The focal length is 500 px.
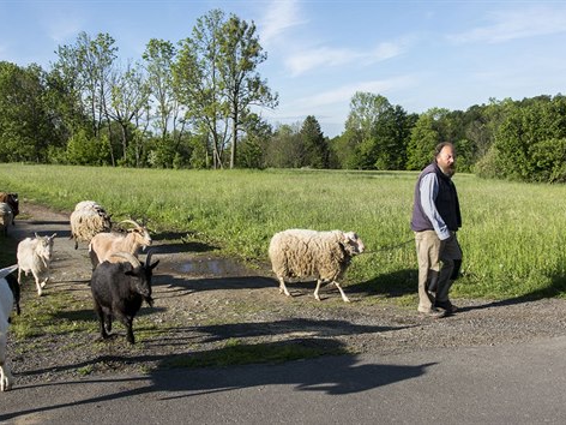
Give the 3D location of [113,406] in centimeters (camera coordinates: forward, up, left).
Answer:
(519, -199, 175)

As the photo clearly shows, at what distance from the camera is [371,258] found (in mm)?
12402

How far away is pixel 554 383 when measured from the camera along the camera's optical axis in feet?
17.9

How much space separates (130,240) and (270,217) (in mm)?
7897

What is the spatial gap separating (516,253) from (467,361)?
5989mm

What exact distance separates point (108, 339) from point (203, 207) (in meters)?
14.2

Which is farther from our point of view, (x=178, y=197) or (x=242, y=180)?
(x=242, y=180)

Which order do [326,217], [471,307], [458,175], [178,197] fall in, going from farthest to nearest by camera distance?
[458,175], [178,197], [326,217], [471,307]

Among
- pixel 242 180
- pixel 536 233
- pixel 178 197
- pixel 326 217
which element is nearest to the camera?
pixel 536 233

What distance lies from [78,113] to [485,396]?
8353 cm

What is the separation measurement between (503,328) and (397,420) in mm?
3481

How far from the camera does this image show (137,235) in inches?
437

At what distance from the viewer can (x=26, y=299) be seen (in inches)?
386

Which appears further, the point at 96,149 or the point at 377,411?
the point at 96,149

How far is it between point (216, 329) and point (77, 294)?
12.9 feet

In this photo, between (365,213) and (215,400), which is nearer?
(215,400)

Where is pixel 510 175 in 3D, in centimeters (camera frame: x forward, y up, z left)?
(5358, 398, -2475)

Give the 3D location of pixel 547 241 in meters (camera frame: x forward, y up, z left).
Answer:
(11.61, -0.70, -6.25)

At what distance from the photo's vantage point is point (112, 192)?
27029 millimetres

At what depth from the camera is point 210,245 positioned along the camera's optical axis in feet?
52.0

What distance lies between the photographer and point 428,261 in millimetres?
8617

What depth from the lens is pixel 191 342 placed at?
7139 mm

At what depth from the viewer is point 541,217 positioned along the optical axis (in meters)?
15.7
